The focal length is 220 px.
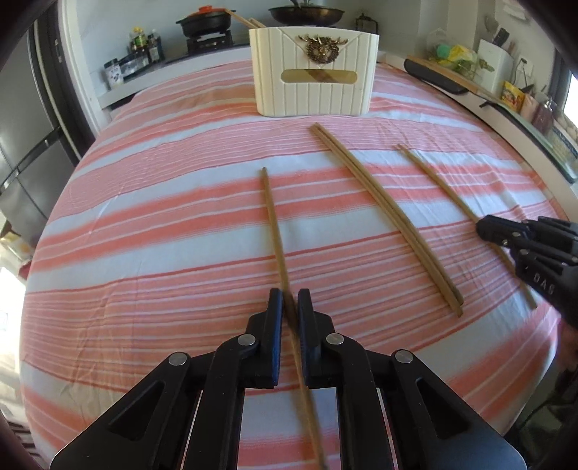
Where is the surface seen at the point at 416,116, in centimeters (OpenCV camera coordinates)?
(21.3, -20.1, 28.1)

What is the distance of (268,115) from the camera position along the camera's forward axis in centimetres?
26.2

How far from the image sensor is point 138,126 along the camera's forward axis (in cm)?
28.8

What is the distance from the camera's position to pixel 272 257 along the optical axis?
145 millimetres

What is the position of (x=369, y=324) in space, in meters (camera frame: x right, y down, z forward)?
(0.047, 0.049, 0.116)

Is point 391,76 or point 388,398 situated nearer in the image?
point 388,398

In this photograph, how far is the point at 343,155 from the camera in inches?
8.02

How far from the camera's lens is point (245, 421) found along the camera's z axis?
8.6 cm

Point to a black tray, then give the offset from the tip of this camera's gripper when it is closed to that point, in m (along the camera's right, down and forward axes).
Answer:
[433,77], offset (0.422, -0.498, 0.277)

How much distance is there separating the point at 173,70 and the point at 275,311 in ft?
2.477

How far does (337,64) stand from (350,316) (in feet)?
0.884

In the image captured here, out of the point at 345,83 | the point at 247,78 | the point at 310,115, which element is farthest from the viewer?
the point at 247,78

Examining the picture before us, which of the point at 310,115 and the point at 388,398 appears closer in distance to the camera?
the point at 388,398

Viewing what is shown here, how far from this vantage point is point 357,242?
14.9cm

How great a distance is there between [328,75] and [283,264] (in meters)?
0.237

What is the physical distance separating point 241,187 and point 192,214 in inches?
1.88

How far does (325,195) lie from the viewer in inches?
6.90

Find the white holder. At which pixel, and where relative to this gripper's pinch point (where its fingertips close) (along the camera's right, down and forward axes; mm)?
(313, 72), offset (32, -237, 84)

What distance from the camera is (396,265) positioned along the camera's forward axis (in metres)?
0.137
